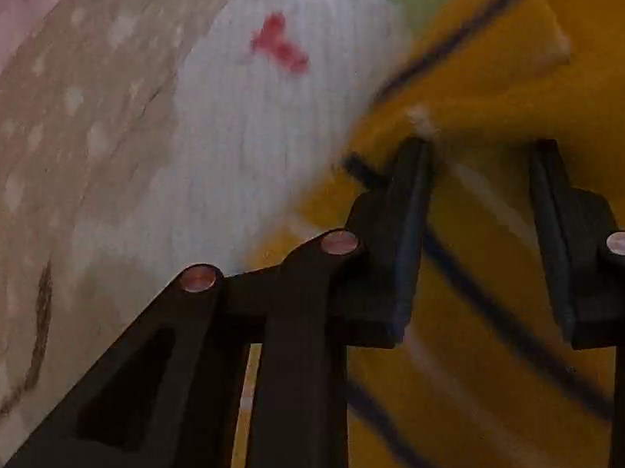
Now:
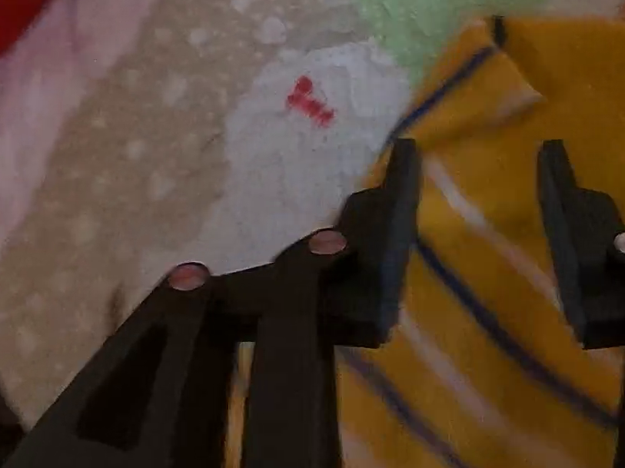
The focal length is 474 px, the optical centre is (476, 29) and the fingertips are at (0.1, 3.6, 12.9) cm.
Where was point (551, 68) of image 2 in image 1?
[583, 16]
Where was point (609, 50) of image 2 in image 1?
out of view
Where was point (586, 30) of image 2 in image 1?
out of view
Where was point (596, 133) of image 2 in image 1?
out of view
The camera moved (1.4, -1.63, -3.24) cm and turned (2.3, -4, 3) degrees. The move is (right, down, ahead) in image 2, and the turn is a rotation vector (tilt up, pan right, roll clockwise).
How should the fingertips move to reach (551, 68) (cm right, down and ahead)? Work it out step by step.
Same point in image 1: (583, 16)
Lens distortion: small
Without the rotation = (583, 16) rotated by (-2.3, 4, -3) degrees = (618, 28)
Shift in x = 618 − 551 = 67 px
Pixels from centre = 618 − 476 = 142 px
Depth = (focal length × move right − pixels from centre × move ahead) / shift = (474 × 1.4 − 142 × (-3.24)) / 67 = (663.6 − (-460.08)) / 67 = 1123.68 / 67 = 16.8 cm
Right of the camera = (x − centre x) × depth / focal length = (551 − 476) × 16.8 / 474 = 2.7 cm
Down from the camera = (y − centre y) × depth / focal length = (68 − 29) × 16.8 / 474 = 1.4 cm
From the fingertips = (right, down, depth) − fingertips = (2.7, 1.4, 16.8) − (0.1, 3.6, 12.9) = (2.6, -2.2, 3.9) cm
Between the fingers? no
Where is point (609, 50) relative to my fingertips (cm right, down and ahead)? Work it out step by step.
Same point in image 1: out of view, so can't triangulate
Depth by eye ≈ 17.6 cm
Right of the camera ≈ 5.1 cm
Down from the camera ≈ 0.8 cm
From the fingertips = (right, down, depth) − fingertips = (5.1, 0.8, 17.6) − (0.1, 3.6, 12.9) = (5.0, -2.8, 4.7) cm
Between the fingers? no
